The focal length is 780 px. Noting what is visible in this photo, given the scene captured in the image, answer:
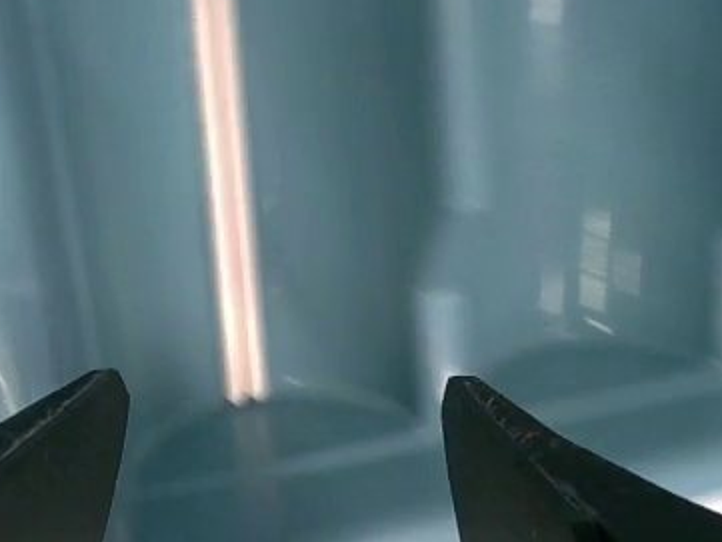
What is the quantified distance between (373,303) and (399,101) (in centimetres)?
7.4

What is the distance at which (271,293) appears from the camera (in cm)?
28.0

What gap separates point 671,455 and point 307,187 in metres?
0.147

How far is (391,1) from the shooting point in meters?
0.230

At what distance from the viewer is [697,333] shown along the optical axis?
0.300 metres

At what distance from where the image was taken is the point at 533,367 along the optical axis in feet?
1.004

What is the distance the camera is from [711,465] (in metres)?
0.251

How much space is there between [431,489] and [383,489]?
0.047 ft

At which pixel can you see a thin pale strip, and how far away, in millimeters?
(217,111), 266 millimeters

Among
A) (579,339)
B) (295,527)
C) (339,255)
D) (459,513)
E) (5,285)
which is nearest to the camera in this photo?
(459,513)

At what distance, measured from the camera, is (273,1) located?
0.850 ft

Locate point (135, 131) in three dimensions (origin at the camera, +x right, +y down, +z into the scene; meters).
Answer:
(-0.074, -0.046, 0.253)

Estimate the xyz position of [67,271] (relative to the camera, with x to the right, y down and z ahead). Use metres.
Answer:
(-0.082, 0.000, 0.212)

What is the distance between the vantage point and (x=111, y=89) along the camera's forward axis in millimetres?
245

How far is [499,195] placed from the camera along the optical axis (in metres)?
0.301

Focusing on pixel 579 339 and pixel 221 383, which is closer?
pixel 221 383

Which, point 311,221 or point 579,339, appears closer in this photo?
point 311,221

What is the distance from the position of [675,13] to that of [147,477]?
0.241 meters
